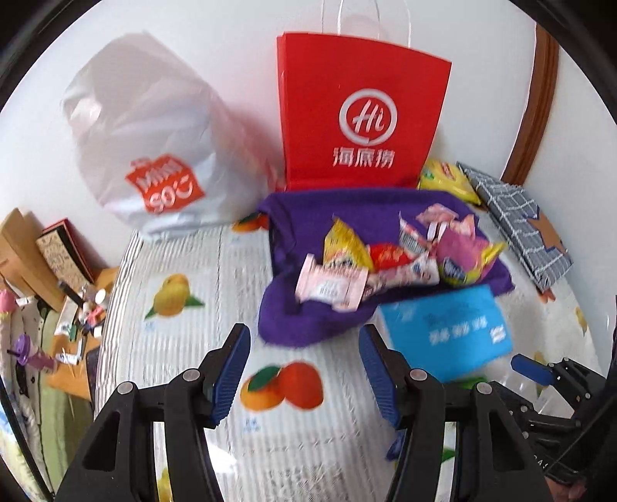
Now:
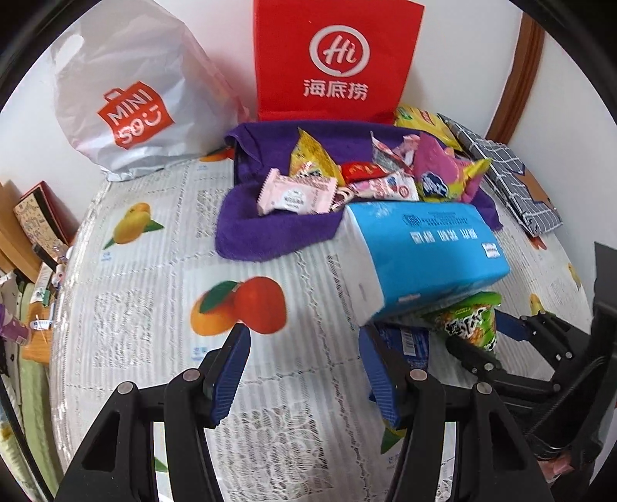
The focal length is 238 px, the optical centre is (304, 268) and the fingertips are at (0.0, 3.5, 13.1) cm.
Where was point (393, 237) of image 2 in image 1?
[414, 341]
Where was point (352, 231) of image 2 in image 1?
[381, 331]
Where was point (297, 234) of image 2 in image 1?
[332, 324]
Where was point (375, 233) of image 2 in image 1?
[400, 338]
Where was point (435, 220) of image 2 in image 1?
[451, 316]
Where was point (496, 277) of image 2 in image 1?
[499, 355]
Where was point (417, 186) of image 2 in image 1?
[439, 268]
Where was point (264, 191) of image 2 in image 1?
[300, 279]
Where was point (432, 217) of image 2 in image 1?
[449, 314]
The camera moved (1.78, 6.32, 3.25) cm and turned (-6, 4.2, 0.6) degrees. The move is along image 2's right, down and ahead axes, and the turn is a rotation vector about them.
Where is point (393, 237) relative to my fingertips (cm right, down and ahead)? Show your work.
Same point in image 1: (414, 341)
Lens distortion: too large to triangulate
Depth: about 16.1 cm
Right of the camera: about 6.4 cm
Down from the camera: about -2.2 cm
Offset = (right, down, depth) - fingertips = (6.4, -2.2, 16.1) - (0.0, 3.5, 13.1) = (6.4, -5.7, 3.0) cm
Between the fingers? no
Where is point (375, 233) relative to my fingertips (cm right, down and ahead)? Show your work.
Same point in image 1: (400, 338)
Lens distortion: too large to triangulate
Depth: about 16.3 cm
Right of the camera: about 5.1 cm
Down from the camera: about -2.5 cm
Offset = (right, down, depth) - fingertips = (5.1, -2.5, 16.3) - (0.0, 3.5, 13.1) = (5.1, -6.0, 3.2) cm
Between the fingers? no
